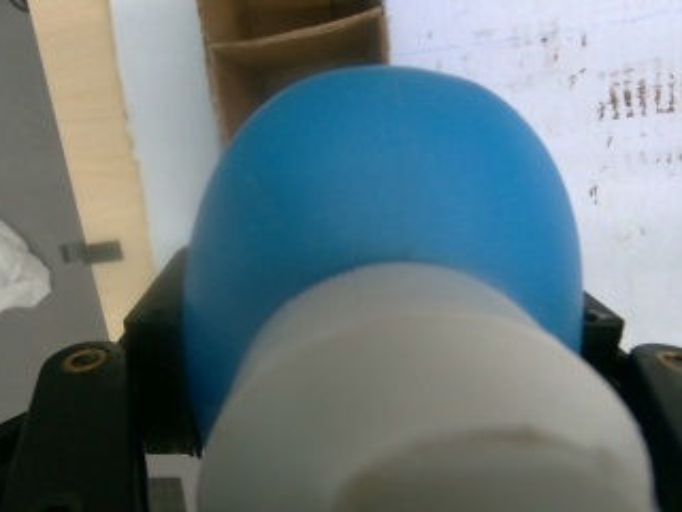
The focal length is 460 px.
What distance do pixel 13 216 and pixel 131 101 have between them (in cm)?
97.4

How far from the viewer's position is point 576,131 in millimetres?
417

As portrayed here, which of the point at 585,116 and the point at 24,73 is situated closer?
the point at 585,116

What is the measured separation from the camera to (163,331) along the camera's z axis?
3.53 inches

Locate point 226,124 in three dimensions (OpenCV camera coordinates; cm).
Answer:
(-6.7, -7.7, 26.7)

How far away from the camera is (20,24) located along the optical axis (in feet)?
3.400

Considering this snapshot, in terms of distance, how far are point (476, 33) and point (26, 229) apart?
1.212m

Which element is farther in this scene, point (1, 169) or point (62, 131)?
point (1, 169)

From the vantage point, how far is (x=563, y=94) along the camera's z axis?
0.410m

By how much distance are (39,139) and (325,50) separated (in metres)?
1.102

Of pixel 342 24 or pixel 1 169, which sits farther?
pixel 1 169

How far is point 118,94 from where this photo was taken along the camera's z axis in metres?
0.429

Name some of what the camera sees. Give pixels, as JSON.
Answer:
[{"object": "cardboard divider", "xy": [301, 50]}]

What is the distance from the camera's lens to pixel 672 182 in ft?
1.396

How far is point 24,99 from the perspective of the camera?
1.074 m

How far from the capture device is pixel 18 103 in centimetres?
107.6

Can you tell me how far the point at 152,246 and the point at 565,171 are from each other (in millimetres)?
401

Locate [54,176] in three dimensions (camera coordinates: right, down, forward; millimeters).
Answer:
(-729, -203, 1117)
